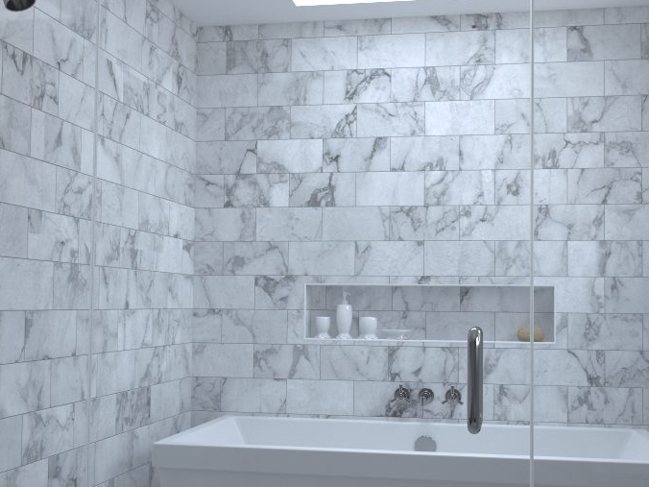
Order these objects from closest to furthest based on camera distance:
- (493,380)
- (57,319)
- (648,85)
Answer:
(57,319)
(493,380)
(648,85)

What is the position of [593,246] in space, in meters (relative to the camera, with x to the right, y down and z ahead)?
(1.84, 0.02, 5.75)

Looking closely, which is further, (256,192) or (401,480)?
(256,192)

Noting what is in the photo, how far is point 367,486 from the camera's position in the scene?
4481 millimetres

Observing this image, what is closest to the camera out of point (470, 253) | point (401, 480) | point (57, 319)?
point (401, 480)

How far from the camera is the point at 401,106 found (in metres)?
6.31

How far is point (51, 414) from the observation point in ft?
15.2

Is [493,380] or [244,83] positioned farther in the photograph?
[244,83]

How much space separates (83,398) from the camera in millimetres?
4818

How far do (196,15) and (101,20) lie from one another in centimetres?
92

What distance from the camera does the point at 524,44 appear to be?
20.9ft

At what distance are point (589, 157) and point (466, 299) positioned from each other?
4.55 feet

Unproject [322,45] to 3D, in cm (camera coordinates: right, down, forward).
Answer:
(-2, -152, 658)

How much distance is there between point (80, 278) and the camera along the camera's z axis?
512 centimetres

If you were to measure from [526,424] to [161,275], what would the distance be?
2.56m

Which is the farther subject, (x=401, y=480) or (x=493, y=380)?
(x=493, y=380)

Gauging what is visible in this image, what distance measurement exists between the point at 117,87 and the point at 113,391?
6.96 feet

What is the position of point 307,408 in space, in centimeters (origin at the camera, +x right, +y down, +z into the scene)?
(-11, 106, 546)

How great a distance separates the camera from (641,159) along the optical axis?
19.6 feet

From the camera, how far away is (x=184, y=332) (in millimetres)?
5746

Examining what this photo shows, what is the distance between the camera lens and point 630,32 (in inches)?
249

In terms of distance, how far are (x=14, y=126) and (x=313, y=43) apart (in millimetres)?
2382

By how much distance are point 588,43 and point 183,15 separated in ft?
10.1
